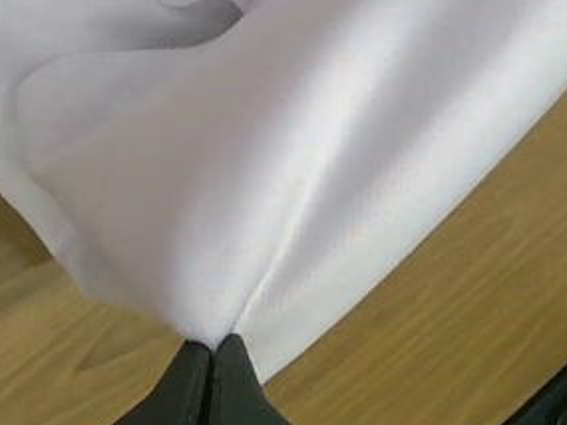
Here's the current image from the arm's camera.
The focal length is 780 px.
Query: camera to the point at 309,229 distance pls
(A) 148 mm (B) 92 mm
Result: (A) 148 mm
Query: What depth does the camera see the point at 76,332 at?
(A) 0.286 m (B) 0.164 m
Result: (A) 0.286 m
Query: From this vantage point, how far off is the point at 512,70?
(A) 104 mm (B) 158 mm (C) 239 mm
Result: (B) 158 mm
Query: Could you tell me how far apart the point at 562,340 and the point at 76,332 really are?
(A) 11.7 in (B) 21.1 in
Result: (A) 11.7 in
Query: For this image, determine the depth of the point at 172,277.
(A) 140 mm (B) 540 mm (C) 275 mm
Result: (A) 140 mm
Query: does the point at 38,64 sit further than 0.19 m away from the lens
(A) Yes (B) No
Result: (A) Yes
